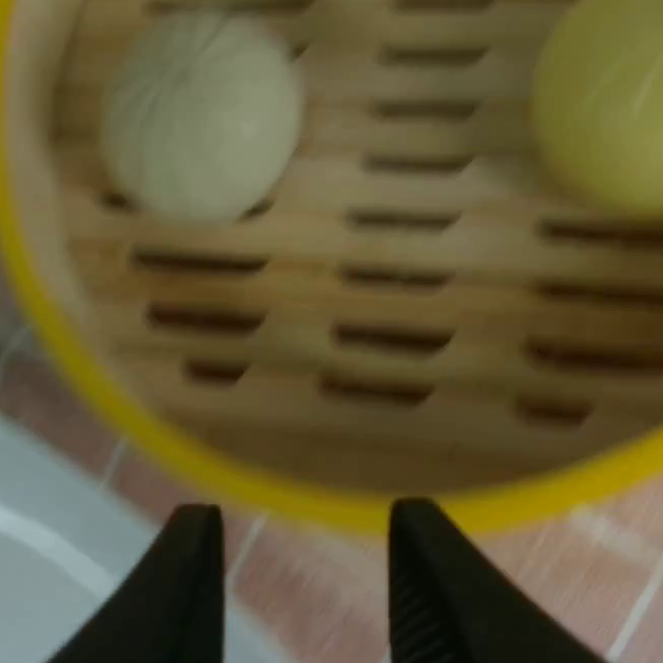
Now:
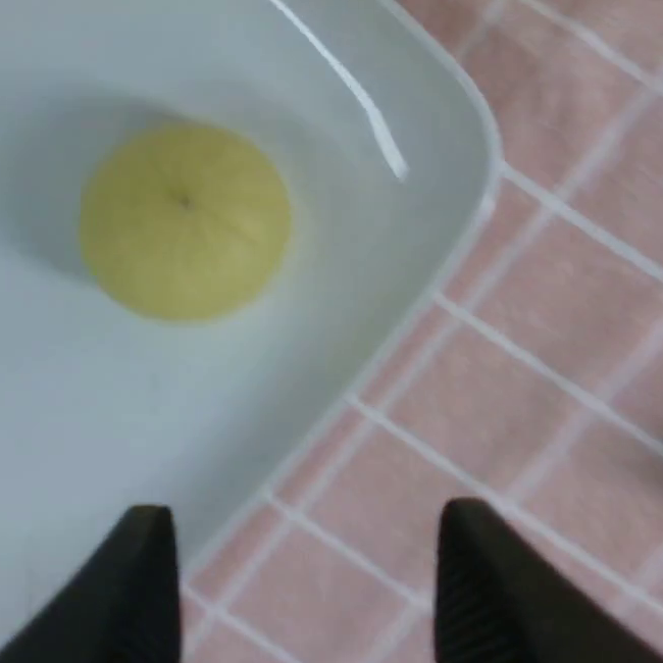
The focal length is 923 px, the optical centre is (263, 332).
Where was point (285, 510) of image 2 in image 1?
out of view
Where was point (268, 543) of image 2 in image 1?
out of view
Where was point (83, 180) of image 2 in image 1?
out of view
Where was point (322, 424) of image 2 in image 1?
out of view
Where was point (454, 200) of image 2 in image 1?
out of view
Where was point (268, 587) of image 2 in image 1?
out of view
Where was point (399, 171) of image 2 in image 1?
out of view
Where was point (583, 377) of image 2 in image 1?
out of view
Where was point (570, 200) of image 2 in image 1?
out of view
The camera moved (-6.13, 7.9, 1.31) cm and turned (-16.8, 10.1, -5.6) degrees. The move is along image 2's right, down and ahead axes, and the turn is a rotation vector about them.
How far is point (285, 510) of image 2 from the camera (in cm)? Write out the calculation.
Match in image 1: out of view, so can't triangulate
Estimated depth ~ 27.7 cm
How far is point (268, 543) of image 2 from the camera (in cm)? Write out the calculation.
Match in image 1: out of view, so can't triangulate
Estimated depth ~ 27.9 cm
